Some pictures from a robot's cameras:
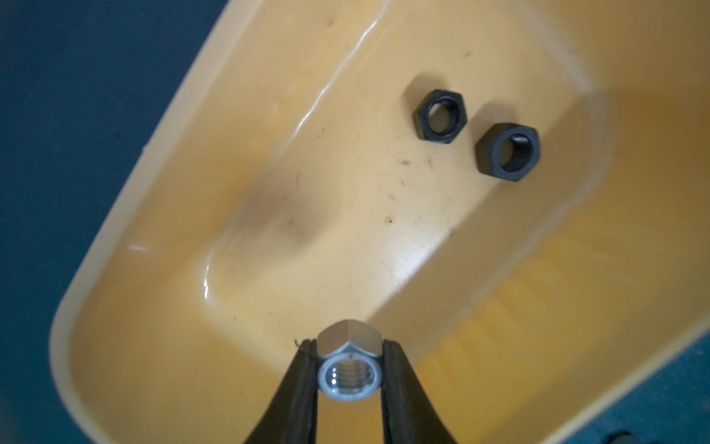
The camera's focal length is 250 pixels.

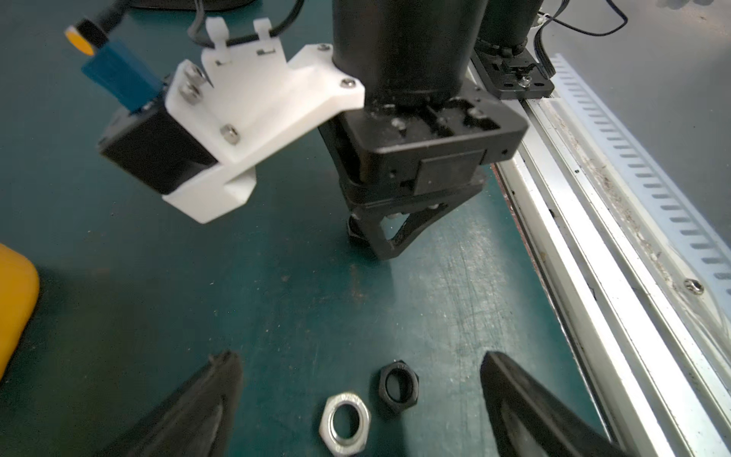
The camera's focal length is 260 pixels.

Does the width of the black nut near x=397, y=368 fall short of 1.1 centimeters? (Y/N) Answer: N.
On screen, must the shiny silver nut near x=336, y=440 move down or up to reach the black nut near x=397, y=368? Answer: Up.
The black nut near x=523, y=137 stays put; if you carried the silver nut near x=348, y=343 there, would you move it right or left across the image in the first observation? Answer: Right.
